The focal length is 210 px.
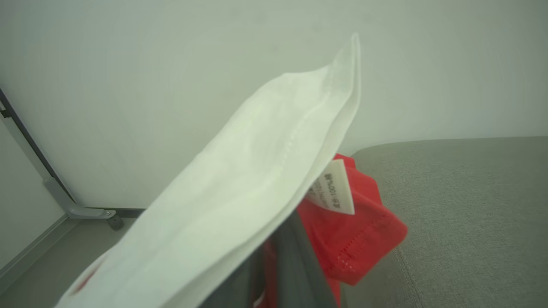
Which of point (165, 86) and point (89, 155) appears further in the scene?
point (89, 155)

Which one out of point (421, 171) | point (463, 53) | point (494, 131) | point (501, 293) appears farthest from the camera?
point (494, 131)

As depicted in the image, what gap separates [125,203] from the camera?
0.78 m

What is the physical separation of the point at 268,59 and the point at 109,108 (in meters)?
0.47

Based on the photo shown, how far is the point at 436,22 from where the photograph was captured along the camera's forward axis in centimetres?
37.8

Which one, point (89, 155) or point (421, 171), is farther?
point (89, 155)

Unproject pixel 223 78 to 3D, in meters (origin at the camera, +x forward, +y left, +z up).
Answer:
(0.491, 0.124, 0.217)

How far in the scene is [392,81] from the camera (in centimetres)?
44.6

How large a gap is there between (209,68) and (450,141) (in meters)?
0.56

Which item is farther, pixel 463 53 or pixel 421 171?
pixel 463 53

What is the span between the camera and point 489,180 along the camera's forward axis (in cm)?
29.1

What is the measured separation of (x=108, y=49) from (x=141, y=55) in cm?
9.0

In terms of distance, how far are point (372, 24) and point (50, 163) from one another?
1088 mm

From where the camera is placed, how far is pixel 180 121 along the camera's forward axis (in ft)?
1.85

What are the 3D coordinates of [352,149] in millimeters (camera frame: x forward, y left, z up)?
(545, -200, 54)

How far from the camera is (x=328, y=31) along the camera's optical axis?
1.361 feet

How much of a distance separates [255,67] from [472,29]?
1.421 feet

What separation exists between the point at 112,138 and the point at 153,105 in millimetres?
201

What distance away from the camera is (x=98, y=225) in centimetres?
79.0

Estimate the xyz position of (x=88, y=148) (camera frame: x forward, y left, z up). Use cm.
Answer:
(65.3, 61.0, 7.1)

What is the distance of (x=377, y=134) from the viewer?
0.51m

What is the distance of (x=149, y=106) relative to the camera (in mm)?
553

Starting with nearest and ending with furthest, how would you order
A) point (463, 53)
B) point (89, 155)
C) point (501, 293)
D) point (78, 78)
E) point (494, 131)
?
1. point (501, 293)
2. point (463, 53)
3. point (494, 131)
4. point (78, 78)
5. point (89, 155)
